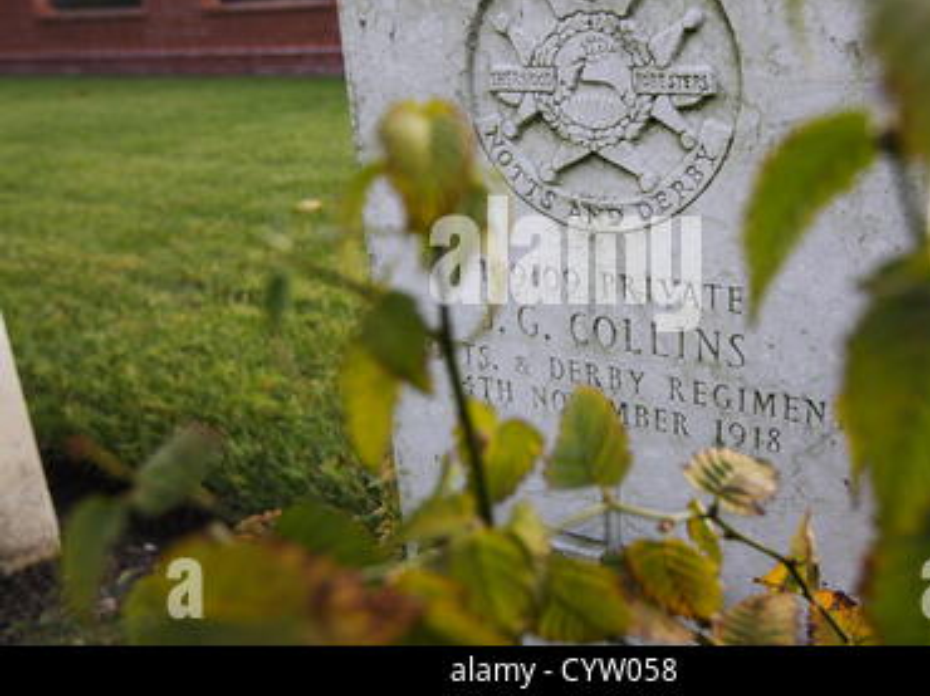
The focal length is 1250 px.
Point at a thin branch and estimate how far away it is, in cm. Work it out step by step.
Location: (787, 566)
Edges: (710, 511), (850, 636)
Size in the image = sqrt((850 - 710)**2 + (636 - 511)**2) = 188 px
Actual size ~ 8.0 cm
Distance = focal length * actual size / size in the image = 1250 * 8.0 / 188 = 53.2 cm
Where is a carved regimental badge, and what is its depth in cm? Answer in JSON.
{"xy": [604, 79], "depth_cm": 91.5}
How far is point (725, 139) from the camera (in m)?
0.884
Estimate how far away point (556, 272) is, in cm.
99.8
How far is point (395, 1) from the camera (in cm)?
98.8
